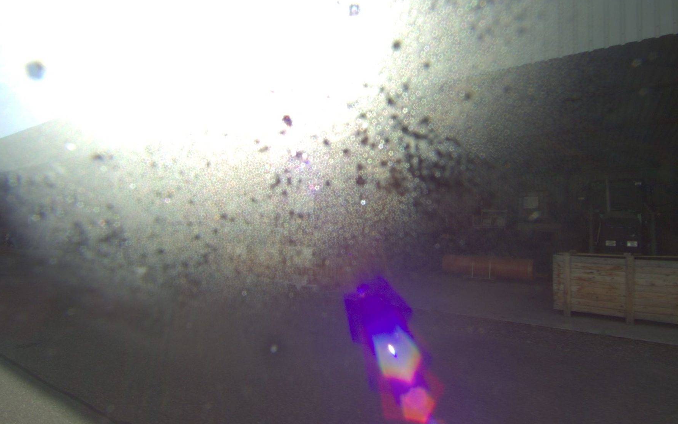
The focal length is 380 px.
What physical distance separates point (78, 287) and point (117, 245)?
4.53 meters

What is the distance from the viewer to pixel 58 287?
27.2 feet

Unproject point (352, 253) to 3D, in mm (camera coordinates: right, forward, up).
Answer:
(346, 9882, -1051)

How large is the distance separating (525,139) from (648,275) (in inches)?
362

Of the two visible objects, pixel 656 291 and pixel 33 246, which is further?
pixel 33 246

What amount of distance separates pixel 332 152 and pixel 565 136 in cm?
933

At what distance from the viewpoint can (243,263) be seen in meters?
10.1

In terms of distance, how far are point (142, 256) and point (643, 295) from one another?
1215cm

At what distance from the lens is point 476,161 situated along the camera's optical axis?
17.3 metres

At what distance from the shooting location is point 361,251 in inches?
400

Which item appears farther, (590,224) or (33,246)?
(33,246)

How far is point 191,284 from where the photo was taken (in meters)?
8.84

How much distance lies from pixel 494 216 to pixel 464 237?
3517 mm

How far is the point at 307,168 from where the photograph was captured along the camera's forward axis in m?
9.69

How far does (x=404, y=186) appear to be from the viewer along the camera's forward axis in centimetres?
2244

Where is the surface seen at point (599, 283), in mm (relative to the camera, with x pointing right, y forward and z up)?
(4056, 5956, -1073)

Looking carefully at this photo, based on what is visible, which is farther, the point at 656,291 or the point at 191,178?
the point at 191,178

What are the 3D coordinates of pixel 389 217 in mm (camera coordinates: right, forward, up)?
(3073, 22843, -353)

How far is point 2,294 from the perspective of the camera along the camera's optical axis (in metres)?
7.38

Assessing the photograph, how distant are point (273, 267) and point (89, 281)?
455cm

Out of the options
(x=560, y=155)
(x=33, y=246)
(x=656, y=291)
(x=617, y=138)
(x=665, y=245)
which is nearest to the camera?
(x=656, y=291)

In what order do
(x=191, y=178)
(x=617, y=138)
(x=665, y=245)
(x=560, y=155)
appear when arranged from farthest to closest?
(x=560, y=155) → (x=617, y=138) → (x=191, y=178) → (x=665, y=245)

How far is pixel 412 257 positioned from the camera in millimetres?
12246
